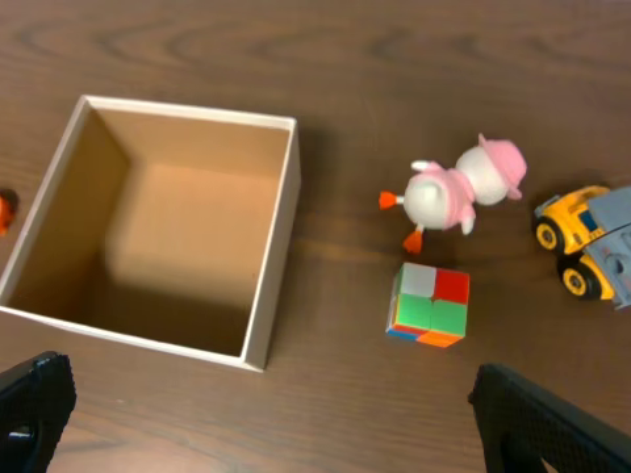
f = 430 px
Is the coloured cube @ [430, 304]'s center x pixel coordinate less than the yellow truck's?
yes

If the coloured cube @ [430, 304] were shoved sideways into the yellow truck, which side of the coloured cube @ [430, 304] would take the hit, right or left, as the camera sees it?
right

